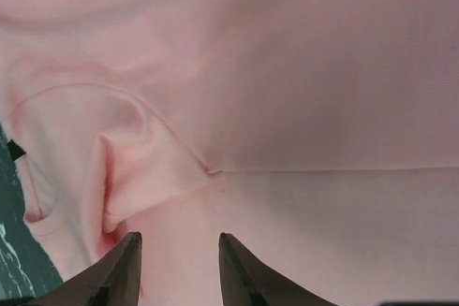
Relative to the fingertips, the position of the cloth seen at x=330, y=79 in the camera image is higher.
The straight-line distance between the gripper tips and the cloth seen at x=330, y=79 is 8 centimetres.
